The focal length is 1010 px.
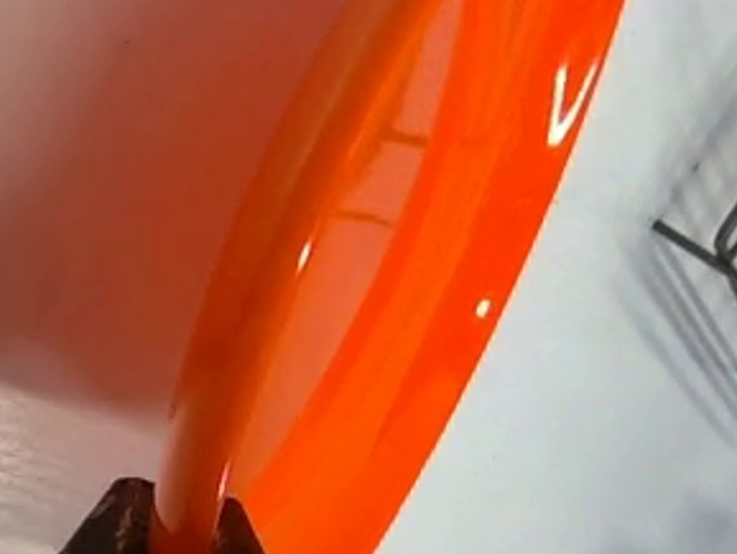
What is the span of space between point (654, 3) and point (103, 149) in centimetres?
16.0

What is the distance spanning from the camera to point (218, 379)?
10.8 cm

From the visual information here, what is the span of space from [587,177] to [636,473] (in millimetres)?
187

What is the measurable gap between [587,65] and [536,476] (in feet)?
0.572

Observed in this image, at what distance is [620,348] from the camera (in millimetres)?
353

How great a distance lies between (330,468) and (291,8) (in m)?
0.088

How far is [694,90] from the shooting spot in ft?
0.996

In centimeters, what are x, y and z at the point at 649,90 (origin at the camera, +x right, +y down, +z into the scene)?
(7.2, -4.8, 28.4)

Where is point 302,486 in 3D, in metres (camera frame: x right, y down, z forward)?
(-0.013, 0.041, 0.193)

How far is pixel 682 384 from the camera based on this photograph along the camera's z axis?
0.415 meters

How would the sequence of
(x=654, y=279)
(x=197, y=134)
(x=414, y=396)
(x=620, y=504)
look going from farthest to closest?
1. (x=620, y=504)
2. (x=654, y=279)
3. (x=414, y=396)
4. (x=197, y=134)

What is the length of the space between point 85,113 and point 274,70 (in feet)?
0.127

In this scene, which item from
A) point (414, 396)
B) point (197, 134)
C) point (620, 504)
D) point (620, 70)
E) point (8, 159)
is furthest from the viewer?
point (620, 504)

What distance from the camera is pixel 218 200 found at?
183mm

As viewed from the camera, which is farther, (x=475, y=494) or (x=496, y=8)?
(x=475, y=494)

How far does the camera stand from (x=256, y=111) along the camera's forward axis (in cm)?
18.0

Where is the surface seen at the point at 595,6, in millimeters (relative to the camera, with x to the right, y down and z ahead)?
(43, -52, 210)

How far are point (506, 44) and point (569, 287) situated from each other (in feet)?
0.399

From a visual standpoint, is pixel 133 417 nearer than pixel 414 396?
Yes

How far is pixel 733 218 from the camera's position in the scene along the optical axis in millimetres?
358

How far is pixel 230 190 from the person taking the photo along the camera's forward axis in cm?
18.4

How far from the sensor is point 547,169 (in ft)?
0.738

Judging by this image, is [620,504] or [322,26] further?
[620,504]
